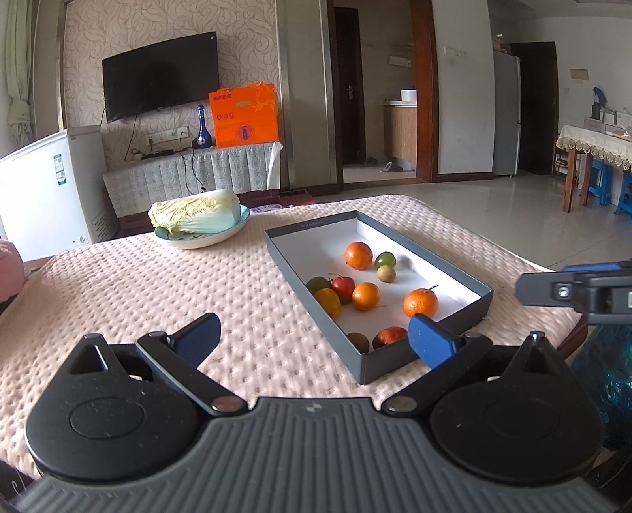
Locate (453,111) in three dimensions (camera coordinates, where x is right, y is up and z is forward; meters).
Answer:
(1.335, 1.310, 2.405)

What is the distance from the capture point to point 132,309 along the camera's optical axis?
35.8 centimetres

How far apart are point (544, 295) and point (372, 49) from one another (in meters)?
3.91

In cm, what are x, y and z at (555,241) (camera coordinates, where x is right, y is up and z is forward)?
(163.4, 4.1, 150.6)

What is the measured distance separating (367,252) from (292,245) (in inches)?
5.34

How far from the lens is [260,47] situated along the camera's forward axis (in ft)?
6.05

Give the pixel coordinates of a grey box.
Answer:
(300,272)

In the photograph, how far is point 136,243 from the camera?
22.39 inches

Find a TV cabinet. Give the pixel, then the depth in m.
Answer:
(190, 177), 1.743 m

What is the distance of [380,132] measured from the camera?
3.57 metres

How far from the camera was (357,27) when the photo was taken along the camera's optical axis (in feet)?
9.48

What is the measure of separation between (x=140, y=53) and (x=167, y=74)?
31.1 cm

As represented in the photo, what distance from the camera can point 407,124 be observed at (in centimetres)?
303.3

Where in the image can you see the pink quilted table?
(158,284)

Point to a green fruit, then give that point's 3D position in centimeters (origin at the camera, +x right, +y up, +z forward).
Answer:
(385, 259), at (9.6, -1.7, 39.3)

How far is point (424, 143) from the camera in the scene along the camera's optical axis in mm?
2623

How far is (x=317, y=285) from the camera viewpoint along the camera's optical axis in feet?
1.16

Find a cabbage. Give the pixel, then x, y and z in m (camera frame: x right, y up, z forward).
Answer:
(198, 213), at (-0.225, 0.066, 0.534)

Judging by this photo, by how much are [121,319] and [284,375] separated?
0.837 ft

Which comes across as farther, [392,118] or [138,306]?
[392,118]

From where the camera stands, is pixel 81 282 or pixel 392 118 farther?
pixel 392 118

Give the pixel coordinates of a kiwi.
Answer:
(358, 340)

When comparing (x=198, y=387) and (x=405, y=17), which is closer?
(x=198, y=387)
